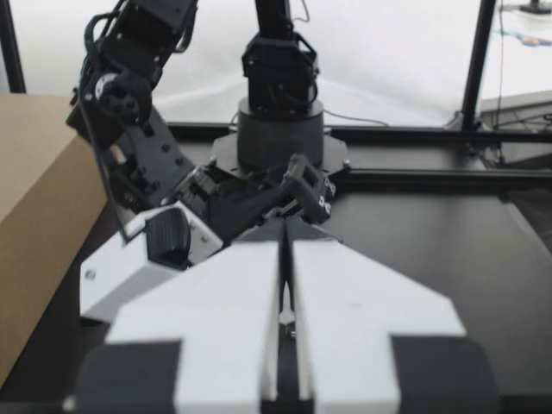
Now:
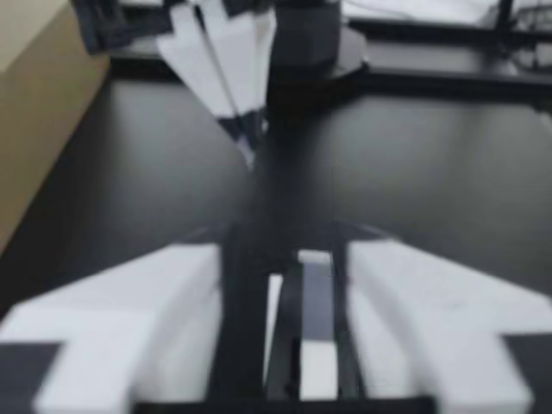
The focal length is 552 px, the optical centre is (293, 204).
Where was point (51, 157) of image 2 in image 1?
[67, 260]
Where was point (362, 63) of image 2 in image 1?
[344, 165]
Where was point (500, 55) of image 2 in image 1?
[469, 154]
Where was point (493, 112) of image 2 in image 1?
[465, 203]
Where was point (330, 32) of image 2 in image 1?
[316, 139]
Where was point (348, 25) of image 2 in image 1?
[329, 133]
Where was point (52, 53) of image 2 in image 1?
[71, 169]
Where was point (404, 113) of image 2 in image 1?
[384, 208]
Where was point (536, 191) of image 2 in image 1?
[509, 271]
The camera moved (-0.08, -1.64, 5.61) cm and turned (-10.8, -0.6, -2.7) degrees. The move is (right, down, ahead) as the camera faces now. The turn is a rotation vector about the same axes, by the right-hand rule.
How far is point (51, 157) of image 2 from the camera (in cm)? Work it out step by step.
Match in image 1: (67, 260)
Lens distortion: small
Without the rotation = (67, 260) rotated by (10.8, 0.6, 2.7) degrees = (74, 145)
Disparity in x = 74 - 51 = 23 px
Pixels from centre = 74 - 293 = -219 px
Depth = (focal length × move right - pixels from centre × move ahead) / disparity = (552 × (-0.08) - (-219) × 5.61) / 23 = (-44.16 - (-1228.59)) / 23 = 1184.43 / 23 = 51.5 cm
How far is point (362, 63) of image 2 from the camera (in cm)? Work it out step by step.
Match in image 1: (344, 165)
Lens distortion: small
Without the rotation = (344, 165) rotated by (10.8, 0.6, 2.7) degrees = (356, 60)
Disparity in x = 356 - 362 = -6 px, too small to triangulate
Estimated depth ≈ 68.0 cm
